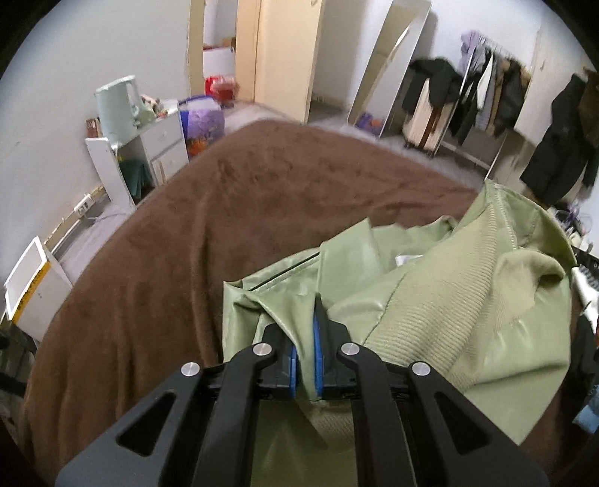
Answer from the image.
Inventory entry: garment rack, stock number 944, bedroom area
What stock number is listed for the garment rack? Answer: 944
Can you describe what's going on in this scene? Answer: A black gripper is holding a garment over a bed in a bedroom. Around the bed are a small white cabinet with a pitcher on it, an open door, a leaning mirror and a rack of hanging clothes.
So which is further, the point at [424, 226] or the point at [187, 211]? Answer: point at [424, 226]
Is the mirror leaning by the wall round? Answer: No, it's tall and rectangular.
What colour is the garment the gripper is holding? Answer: Light green.
